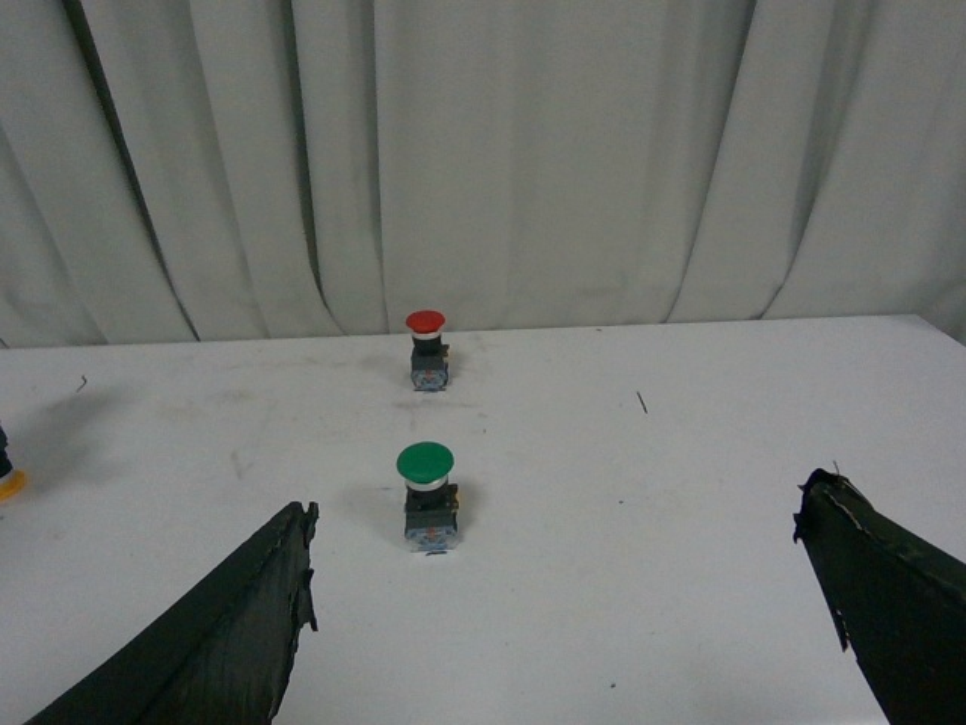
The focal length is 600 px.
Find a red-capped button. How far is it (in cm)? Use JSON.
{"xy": [427, 320], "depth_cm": 58.0}
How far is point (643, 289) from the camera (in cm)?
68.8
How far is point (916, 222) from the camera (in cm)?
64.4
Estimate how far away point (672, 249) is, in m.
0.659
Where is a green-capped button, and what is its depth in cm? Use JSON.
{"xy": [424, 461], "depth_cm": 39.6}
